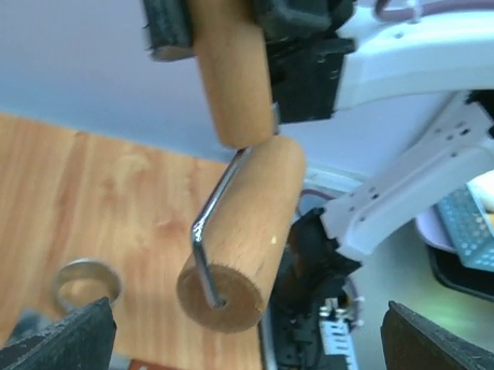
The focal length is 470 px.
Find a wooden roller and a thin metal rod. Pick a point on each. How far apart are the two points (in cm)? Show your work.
Wooden roller: at (248, 227), depth ≈ 15.0 cm
Thin metal rod: at (215, 300), depth ≈ 14.3 cm
Gap in the image plane ≈ 2.5 cm
Depth gap = 15.0 - 14.3 = 0.7 cm
Total distance = sqrt(gap in the image plane^2 + depth gap^2) = sqrt(2.5^2 + 0.7^2) = 2.6 cm
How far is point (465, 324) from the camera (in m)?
0.75
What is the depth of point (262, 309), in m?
0.14
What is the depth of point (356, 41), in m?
0.31
